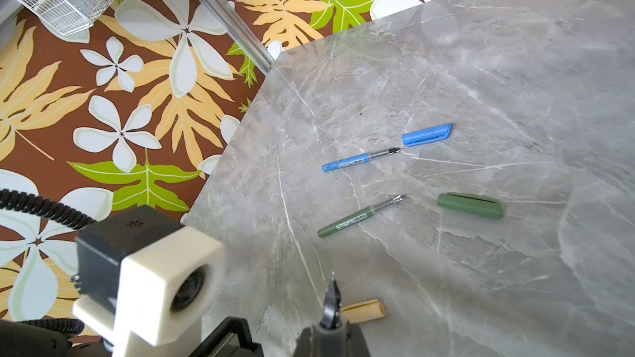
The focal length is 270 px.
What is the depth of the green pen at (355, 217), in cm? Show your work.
Real size ≈ 12.1 cm
Opposite edges: (318, 234), (405, 195)
Apparent size = sqrt((405 - 318)^2 + (234 - 195)^2) = 95 px
Distance from the camera = focal length * real size / apparent size = 270 * 12.1 / 95 = 34.4 cm
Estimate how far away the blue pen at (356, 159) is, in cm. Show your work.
Real size ≈ 12.0 cm
Opposite edges: (321, 168), (401, 149)
Apparent size = sqrt((401 - 321)^2 + (168 - 149)^2) = 82 px
Distance from the camera = focal length * real size / apparent size = 270 * 12.0 / 82 = 39.5 cm
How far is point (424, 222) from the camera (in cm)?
29.5
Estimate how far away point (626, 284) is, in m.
0.19
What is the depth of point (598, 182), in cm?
22.6
